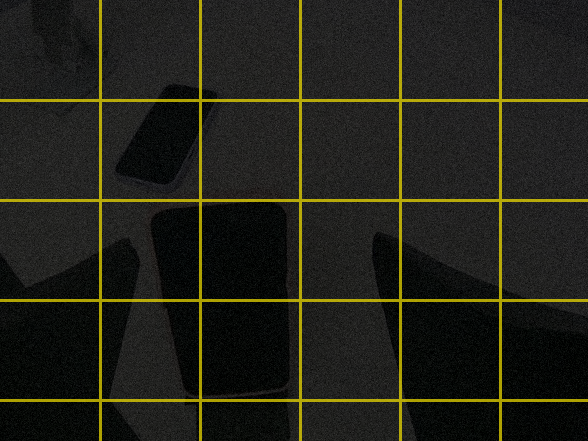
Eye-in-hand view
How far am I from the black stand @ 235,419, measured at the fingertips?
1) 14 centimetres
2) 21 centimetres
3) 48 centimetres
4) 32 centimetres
2
